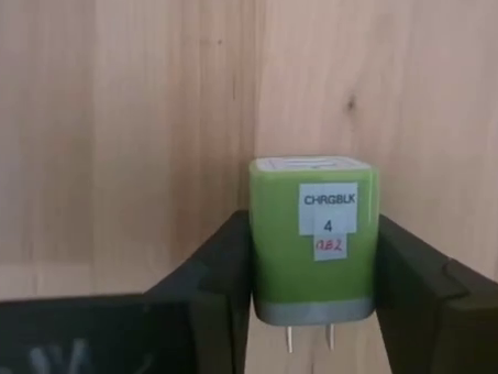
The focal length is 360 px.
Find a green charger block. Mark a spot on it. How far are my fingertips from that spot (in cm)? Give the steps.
Where the fingertips would meet: at (318, 234), depth ~ 10.9 cm
Green charger block: at (316, 204), depth ~ 8.3 cm
Ahead = object depth - fingertip depth = 8.3 - 10.9 = -2.6 cm
Right of the fingertips ~ -0.3 cm
Down from the fingertips ~ -1.1 cm
Straight-line distance = sqrt(ahead**2 + right**2 + down**2) = sqrt((-2.6)**2 + (-0.3)**2 + (-1.1)**2) = 2.8 cm
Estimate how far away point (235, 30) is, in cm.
10.3
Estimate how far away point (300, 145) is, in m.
0.112
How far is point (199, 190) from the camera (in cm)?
10.8
